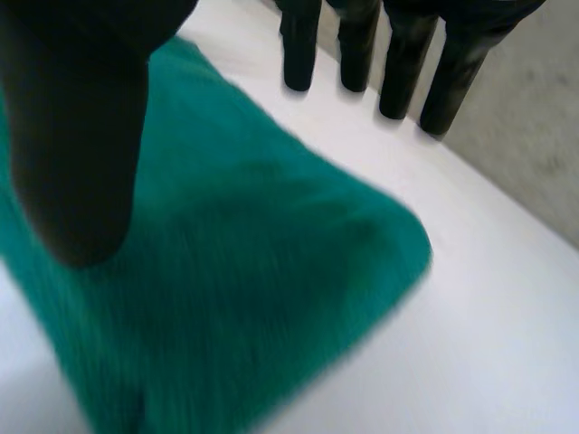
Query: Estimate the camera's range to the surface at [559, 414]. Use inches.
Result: It's about 9.0 inches away.
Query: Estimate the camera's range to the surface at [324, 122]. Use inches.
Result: It's about 15.8 inches away.
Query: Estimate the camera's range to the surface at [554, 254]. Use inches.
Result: It's about 17.6 inches away.
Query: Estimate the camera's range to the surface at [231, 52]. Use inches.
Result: It's about 17.1 inches away.
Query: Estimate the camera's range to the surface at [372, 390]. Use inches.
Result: It's about 7.5 inches away.
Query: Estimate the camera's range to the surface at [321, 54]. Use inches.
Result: It's about 27.0 inches away.
